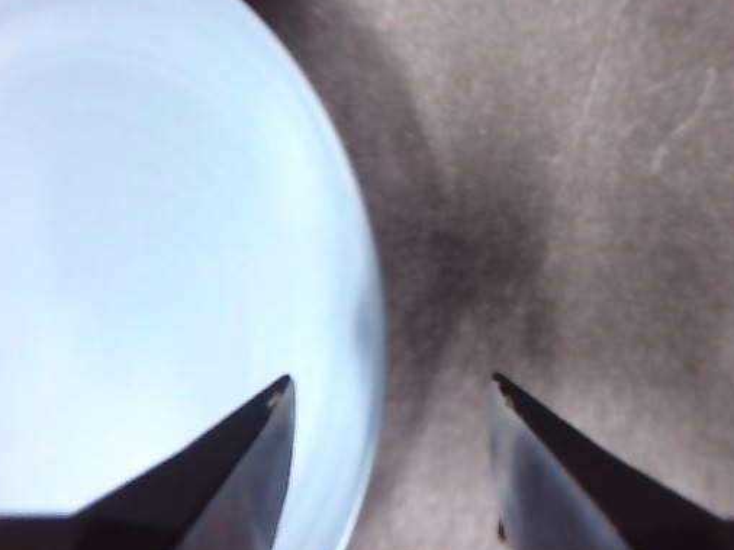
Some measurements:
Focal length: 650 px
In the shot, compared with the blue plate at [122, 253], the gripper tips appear lower.
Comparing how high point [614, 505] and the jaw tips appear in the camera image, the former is lower.
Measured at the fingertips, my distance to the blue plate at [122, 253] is 10.3 centimeters.
